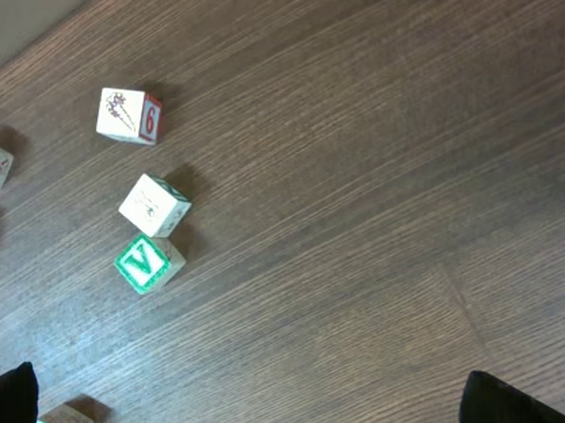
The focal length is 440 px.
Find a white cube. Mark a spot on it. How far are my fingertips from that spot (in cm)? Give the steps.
Where the fingertips would meet: pixel (248, 392), depth ≈ 9.5 cm
White cube: pixel (132, 109), depth ≈ 28.0 cm
Ahead = object depth - fingertip depth = 28.0 - 9.5 = 18.5 cm
Right of the fingertips ≈ -7.5 cm
Down from the fingertips ≈ -11.2 cm
Distance = √(ahead² + right² + down²) = √(18.5² + (-7.5)² + (-11.2)²) = 22.9 cm
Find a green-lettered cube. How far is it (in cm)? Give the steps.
Location: (149, 260)
Edges: (129, 282), (168, 243)
Apparent size = √((168 - 129)² + (282 - 243)²) = 55 px
True size ≈ 3.5 cm
Distance = focal length · true size / apparent size = 440 · 3.5 / 55 = 28.0 cm
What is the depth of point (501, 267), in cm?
26.6
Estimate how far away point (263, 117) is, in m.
0.296
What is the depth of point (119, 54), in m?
0.316
